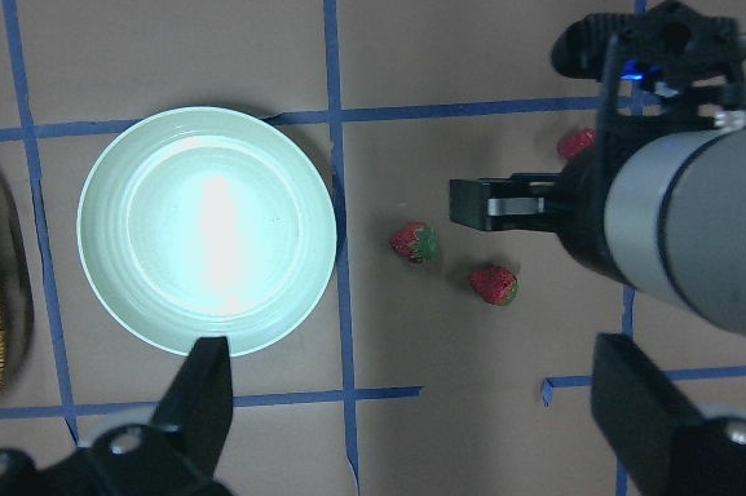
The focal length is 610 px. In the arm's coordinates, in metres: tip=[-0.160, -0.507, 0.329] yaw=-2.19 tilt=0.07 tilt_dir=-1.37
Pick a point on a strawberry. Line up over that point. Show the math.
Strawberry: at (495, 284)
Where the gripper would land: (372, 190)
Error right in the picture ≈ 0.095 m
Error up in the picture ≈ -0.075 m
Picture right, in the arm's axes = (cos(yaw), sin(yaw)) = (cos(-2.19), sin(-2.19)) = (-0.580, -0.814)
Picture up, in the arm's axes = (-sin(yaw), cos(yaw)) = (0.814, -0.580)
Move = error right · picture right + error up · picture up = 0.095 · (-0.580, -0.814) + (-0.075) · (0.814, -0.580) = (-0.116, -0.034) m
Goal = tip + move = (-0.160, -0.507) + (-0.116, -0.034) = (-0.276, -0.541) m
Length of the move = √((-0.116)² + (-0.034)²) = 0.121 m
Lined up already (within 0.02 m)? 0.121 ≥ 0.02, so no
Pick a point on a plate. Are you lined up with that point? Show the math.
Plate: at (206, 233)
Where the gripper would land: (372, 190)
Error right in the picture ≈ -0.133 m
Error up in the picture ≈ -0.032 m
Picture right, in the arm's axes = (cos(yaw), sin(yaw)) = (cos(-2.19), sin(-2.19)) = (-0.580, -0.814)
Picture up, in the arm's axes = (-sin(yaw), cos(yaw)) = (0.814, -0.580)
Move = error right · picture right + error up · picture up = -0.133 · (-0.580, -0.814) + (-0.032) · (0.814, -0.580) = (0.051, 0.127) m
Goal = tip + move = (-0.160, -0.507) + (0.051, 0.127) = (-0.109, -0.380) m
Length of the move = √(0.051² + 0.127²) = 0.137 m
Lined up (within 0.02 m)? 0.137 ≥ 0.02, so no
